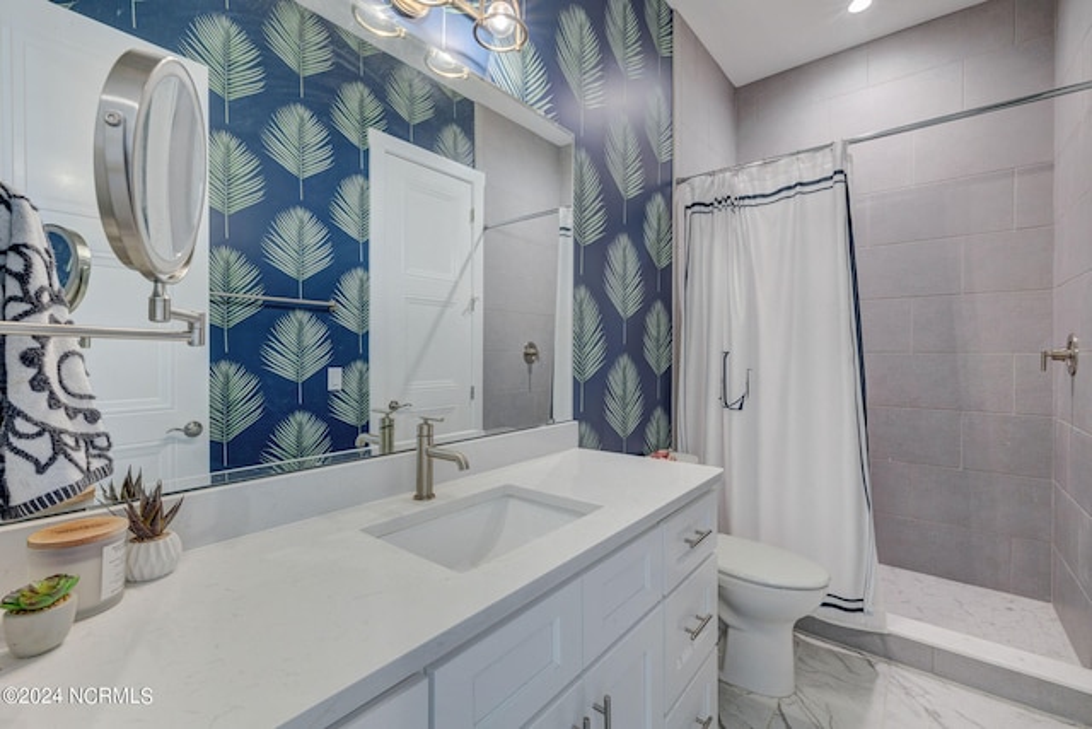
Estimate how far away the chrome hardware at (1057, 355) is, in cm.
174.4
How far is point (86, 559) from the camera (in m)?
0.602
